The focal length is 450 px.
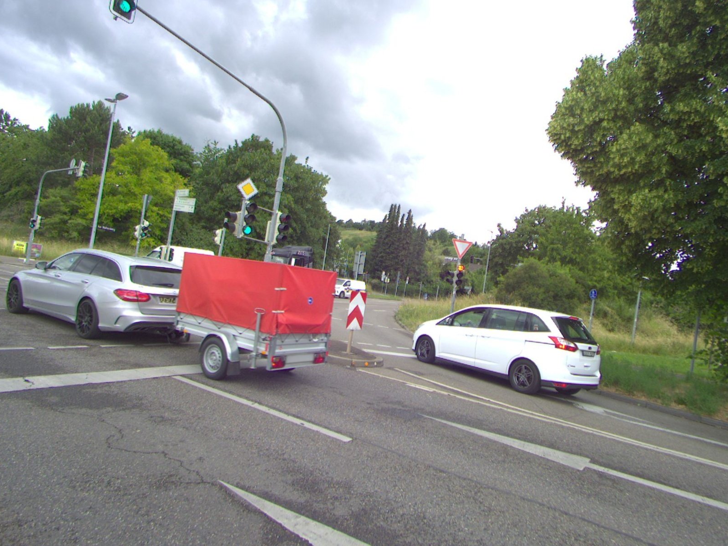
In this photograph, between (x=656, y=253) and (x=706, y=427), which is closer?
(x=706, y=427)

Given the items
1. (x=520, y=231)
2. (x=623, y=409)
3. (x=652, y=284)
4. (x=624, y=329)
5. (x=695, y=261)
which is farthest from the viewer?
(x=520, y=231)

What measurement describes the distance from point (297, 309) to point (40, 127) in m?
68.0

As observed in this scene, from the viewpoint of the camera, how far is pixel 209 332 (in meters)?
6.47

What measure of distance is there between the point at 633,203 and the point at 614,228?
6.50ft

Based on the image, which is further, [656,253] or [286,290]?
[656,253]

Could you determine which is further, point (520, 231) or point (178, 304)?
point (520, 231)

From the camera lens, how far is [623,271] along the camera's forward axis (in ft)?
39.3

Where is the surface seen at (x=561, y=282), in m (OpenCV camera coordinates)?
(11.61, 0.55, 25.91)

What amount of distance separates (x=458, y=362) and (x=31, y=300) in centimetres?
862

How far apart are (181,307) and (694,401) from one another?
10.3 metres

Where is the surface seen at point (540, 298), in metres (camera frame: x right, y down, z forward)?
(10.08, 1.39, 25.22)

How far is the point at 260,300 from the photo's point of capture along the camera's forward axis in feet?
19.3

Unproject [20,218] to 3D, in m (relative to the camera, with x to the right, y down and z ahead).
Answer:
(-33.68, -5.14, 45.84)

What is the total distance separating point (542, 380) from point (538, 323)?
1.14m

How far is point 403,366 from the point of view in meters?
9.37

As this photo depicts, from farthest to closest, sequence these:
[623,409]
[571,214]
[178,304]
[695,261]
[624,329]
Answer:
1. [571,214]
2. [624,329]
3. [695,261]
4. [623,409]
5. [178,304]

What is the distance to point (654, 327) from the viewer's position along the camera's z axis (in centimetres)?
2693

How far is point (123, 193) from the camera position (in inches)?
1928

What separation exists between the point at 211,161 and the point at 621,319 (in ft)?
179

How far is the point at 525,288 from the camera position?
26089 mm

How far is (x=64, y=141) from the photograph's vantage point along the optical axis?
49.1 meters

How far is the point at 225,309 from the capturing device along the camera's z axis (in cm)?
617
